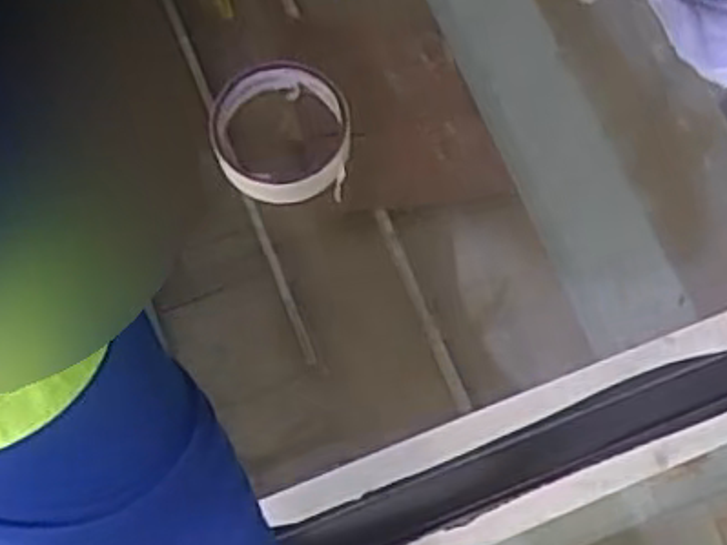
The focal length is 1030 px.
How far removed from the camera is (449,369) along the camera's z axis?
46.64 inches

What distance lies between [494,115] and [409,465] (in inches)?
28.38

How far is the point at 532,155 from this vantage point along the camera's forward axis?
1222 millimetres

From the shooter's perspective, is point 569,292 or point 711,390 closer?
point 711,390

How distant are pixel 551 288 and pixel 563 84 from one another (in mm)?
243

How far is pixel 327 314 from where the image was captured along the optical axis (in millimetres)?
1242

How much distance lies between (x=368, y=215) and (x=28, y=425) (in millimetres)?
959

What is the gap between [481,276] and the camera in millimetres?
1193

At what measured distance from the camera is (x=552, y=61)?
4.040 ft

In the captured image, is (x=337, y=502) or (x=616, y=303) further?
(x=616, y=303)

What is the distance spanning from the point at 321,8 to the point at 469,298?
1.390 ft

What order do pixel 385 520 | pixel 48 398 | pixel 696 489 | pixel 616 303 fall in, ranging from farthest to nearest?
1. pixel 616 303
2. pixel 696 489
3. pixel 385 520
4. pixel 48 398

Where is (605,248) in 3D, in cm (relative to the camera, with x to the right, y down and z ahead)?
(28.1, -2.7, 118.6)

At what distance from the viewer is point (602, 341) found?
1167 millimetres

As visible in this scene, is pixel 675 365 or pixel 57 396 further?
pixel 675 365

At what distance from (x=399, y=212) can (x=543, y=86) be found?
0.743ft

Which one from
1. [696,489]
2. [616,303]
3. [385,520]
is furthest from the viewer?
[616,303]

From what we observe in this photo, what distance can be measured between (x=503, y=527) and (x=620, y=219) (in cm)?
68.1

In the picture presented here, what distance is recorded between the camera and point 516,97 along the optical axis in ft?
4.04

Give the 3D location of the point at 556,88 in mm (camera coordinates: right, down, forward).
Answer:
(230, -218, 1228)

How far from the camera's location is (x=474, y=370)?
1.18 meters

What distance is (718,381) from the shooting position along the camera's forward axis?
23.77 inches

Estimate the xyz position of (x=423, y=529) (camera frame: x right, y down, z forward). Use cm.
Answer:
(3.4, 14.6, 58.0)
